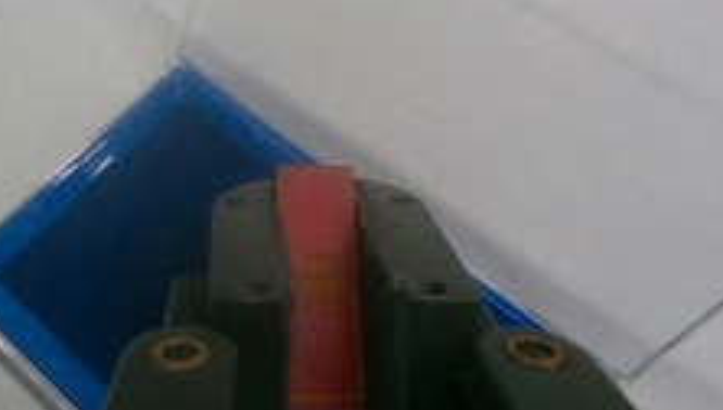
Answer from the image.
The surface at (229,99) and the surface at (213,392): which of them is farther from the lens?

It's the surface at (229,99).

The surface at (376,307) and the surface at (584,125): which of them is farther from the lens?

It's the surface at (584,125).

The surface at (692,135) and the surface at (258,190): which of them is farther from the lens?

It's the surface at (692,135).

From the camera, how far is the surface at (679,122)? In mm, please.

Somewhere near 223 mm.

